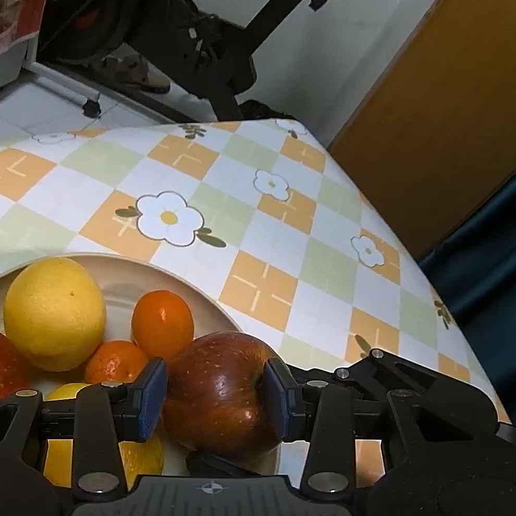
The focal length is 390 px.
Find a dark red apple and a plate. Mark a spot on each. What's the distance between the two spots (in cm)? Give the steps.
Dark red apple: at (221, 393), depth: about 14.1 cm
Plate: at (138, 270), depth: about 23.4 cm
Offset in the image plane: about 6.7 cm
Depth offset = 23.4 - 14.1 = 9.3 cm
Straight-line distance = sqrt(offset in the image plane^2 + depth offset^2) = sqrt(6.7^2 + 9.3^2) = 11.5 cm
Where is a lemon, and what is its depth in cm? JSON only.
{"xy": [56, 315], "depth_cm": 17.0}
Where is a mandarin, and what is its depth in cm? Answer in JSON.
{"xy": [162, 323], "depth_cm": 21.0}
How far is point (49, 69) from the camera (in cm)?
100.3
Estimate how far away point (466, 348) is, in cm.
35.4
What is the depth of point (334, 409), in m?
0.088
